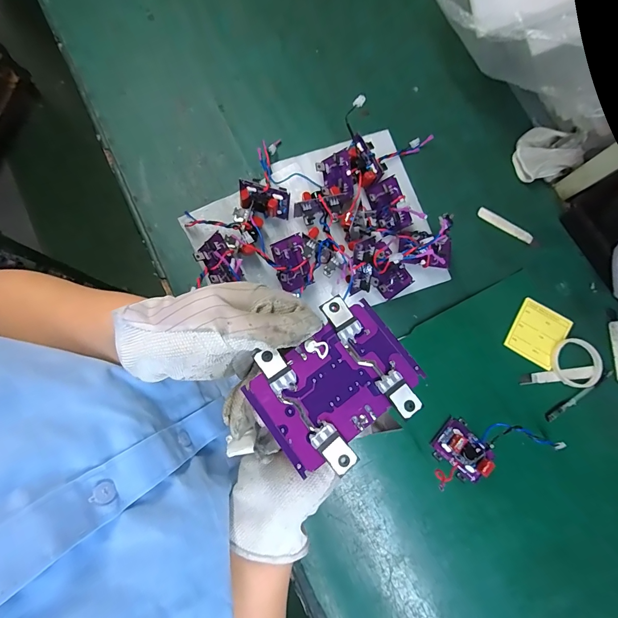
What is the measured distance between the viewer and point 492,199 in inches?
28.65

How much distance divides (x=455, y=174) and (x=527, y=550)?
0.71 meters

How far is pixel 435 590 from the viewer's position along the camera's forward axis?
0.60 meters

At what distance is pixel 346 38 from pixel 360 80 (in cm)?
10.3

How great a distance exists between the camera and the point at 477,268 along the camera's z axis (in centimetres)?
70.3

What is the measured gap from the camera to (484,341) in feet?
2.21

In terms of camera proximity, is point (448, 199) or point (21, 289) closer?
point (21, 289)

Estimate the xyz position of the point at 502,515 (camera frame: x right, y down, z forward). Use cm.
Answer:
(33.3, 35.6, 60.6)

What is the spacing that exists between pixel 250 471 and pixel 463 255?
0.61 meters

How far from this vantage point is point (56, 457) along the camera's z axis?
0.611ft

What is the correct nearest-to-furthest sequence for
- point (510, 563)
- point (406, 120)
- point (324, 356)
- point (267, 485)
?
point (324, 356) < point (267, 485) < point (510, 563) < point (406, 120)

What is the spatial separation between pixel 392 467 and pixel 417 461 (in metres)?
0.05

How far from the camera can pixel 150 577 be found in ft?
0.61

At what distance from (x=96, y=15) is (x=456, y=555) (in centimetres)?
132.0

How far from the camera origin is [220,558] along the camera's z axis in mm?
231

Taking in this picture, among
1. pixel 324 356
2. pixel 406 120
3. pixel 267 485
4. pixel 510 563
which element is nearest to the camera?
pixel 324 356

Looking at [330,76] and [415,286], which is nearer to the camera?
[415,286]

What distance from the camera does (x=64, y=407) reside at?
0.656 ft

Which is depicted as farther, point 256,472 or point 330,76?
point 330,76

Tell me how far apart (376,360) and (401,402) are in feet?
0.10

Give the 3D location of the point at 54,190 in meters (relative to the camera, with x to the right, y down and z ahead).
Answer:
(-1.202, -0.559, 1.659)

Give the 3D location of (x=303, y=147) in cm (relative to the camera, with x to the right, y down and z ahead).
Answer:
(-1.1, -35.0, 76.2)

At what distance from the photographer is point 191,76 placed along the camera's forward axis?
29.60 inches
